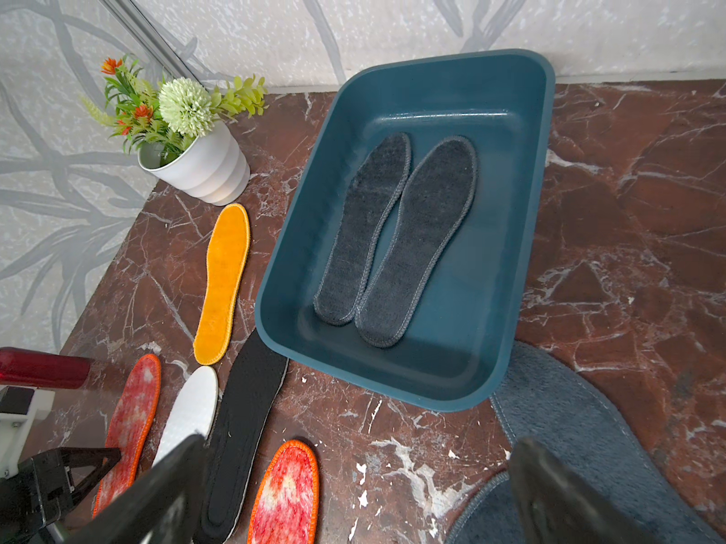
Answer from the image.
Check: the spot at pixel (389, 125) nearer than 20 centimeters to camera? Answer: nope
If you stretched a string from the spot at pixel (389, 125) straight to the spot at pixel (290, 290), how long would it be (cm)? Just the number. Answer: 25.5
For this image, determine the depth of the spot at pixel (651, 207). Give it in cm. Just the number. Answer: 29.9
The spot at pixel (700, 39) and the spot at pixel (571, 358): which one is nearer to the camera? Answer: spot at pixel (571, 358)
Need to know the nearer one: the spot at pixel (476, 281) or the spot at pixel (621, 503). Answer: spot at pixel (621, 503)
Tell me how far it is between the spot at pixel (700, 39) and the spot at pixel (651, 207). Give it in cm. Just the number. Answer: 18.4
